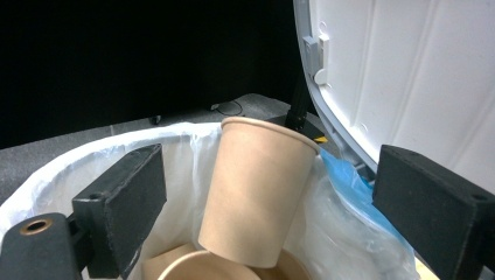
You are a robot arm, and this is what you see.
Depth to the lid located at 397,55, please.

12.2 centimeters

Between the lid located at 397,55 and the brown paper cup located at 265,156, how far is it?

8.5 centimeters

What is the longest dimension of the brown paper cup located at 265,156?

8.3 centimeters

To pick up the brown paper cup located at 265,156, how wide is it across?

5.6 centimeters

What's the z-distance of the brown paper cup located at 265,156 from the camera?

15.0 centimeters

